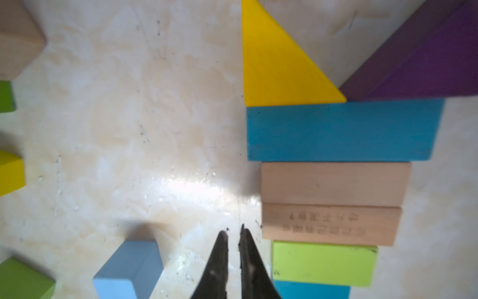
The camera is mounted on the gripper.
Is the gap between the fingertips and the purple wedge @ [427, 65] smaller than 6 centimeters? Write 1 for yes and 0 for no. Answer: 0
how far sideways is the lime bar @ [324, 263] from the tool tip
Give it in cm. No need to be exact. Tell me briefly. Answer: 6 centimeters right.
Sideways adjustment for the yellow wedge @ [279, 69], in cm? No need to be exact. Tell me briefly. Answer: About 2 centimeters right.
what correction lines the end effector up with the teal block? horizontal and vertical
Give it in cm. No need to be exact. Answer in a sentence. Answer: The move is 5 centimeters right and 5 centimeters down.
Check whether the printed tan bar @ [328, 224] sits less than 8 centimeters away from the jaw tips. Write 1 for yes and 0 for no. Answer: 1
